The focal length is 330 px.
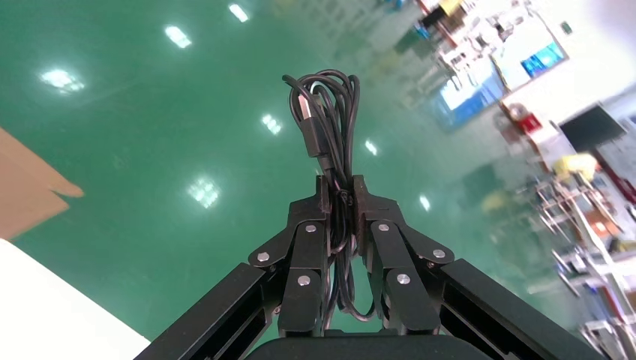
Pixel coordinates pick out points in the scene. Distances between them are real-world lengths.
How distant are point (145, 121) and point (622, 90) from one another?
15.333 ft

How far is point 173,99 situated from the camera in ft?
2.286

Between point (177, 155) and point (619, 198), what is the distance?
4360 millimetres

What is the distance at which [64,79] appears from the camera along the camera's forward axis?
554mm

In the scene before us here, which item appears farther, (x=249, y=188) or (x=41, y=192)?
(x=249, y=188)

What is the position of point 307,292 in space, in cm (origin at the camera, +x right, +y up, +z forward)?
(-0.3, -2.8, 8.6)

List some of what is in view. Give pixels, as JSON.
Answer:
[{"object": "coiled mouse cord", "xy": [329, 112]}]

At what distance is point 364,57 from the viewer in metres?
1.713

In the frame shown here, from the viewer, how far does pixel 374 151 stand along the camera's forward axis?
1.283 m

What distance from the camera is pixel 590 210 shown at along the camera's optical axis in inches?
134.62

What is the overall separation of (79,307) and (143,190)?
0.201 m

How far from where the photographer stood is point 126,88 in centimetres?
63.0

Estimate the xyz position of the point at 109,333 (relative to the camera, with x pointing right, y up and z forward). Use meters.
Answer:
(-0.275, -0.195, 0.422)

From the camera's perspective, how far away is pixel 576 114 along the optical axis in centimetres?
367.6

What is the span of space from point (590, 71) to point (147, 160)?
4.657m

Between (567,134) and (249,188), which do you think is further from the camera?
(567,134)

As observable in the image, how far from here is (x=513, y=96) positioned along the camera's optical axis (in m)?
4.014

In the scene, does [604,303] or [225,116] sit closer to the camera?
[225,116]
